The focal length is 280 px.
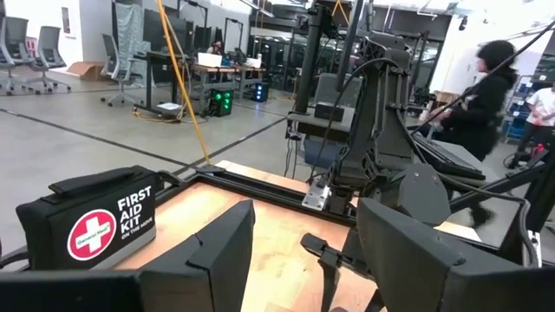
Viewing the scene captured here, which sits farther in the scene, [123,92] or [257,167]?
[123,92]

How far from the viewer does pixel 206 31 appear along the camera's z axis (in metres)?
4.765

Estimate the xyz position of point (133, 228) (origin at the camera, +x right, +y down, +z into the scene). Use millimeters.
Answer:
(-227, 109, 435)

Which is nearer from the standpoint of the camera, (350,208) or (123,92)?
(350,208)

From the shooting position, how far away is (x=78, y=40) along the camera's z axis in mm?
4832

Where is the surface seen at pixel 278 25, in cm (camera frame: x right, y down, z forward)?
(-2.0, -255.2, 536.0)

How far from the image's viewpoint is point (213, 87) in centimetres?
504.3

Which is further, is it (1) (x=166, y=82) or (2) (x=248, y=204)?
(1) (x=166, y=82)

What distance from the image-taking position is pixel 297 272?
48.1 cm

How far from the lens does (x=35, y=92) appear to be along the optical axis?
4.392 meters

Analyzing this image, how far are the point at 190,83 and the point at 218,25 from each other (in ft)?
4.160

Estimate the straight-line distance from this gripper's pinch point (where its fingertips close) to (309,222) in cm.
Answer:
54.7

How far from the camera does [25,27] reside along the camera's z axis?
408.1 centimetres

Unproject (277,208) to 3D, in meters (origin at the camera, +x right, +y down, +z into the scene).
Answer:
(-0.005, 0.119, 0.676)

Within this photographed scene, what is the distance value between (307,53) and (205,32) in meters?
4.317

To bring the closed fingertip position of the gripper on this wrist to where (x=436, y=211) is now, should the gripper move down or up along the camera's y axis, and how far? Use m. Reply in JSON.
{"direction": "down", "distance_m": 0.042}

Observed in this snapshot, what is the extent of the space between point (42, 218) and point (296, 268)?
0.368 meters

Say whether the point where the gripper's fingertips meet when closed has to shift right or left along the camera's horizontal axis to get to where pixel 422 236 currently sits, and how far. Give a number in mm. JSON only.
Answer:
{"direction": "right", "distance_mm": 27}

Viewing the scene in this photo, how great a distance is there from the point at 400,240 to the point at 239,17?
5.863 m

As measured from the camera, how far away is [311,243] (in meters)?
0.409

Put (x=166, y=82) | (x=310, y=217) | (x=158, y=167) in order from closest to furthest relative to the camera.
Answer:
(x=310, y=217), (x=158, y=167), (x=166, y=82)

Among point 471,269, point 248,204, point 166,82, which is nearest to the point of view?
point 471,269

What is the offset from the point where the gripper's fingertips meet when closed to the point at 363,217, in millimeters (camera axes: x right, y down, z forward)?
(19, 1, -11)

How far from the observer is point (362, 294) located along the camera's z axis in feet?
1.502

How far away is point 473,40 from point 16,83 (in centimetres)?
736.4

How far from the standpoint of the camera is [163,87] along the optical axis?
5.004 m

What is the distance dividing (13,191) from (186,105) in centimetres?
286.0
